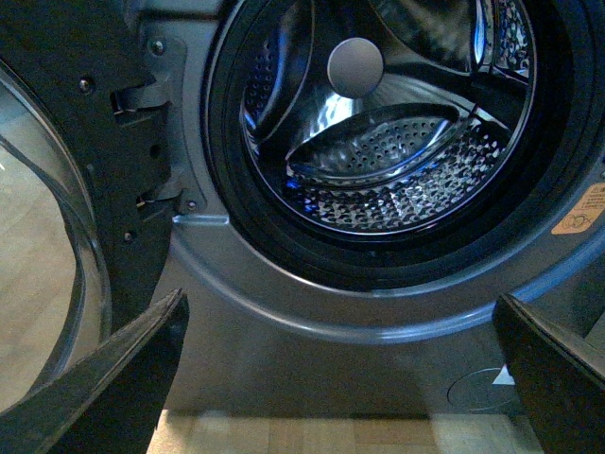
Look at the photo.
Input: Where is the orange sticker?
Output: The orange sticker is on the machine, to the right of the round opening.
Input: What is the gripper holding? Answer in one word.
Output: Nothing
Input: Find the real distance, not the image one, between pixel (570, 26) and the machine at (285, 313). No need to be exact. Say it as you would aloud.
Output: Three hundred ninety-one millimetres
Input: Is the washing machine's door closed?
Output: No, the door is swung open to the left.
Input: How far are pixel (164, 330) and pixel (129, 170) from each other? No need to be exact. Say it as you would aloud.
Output: Two hundred forty-one millimetres
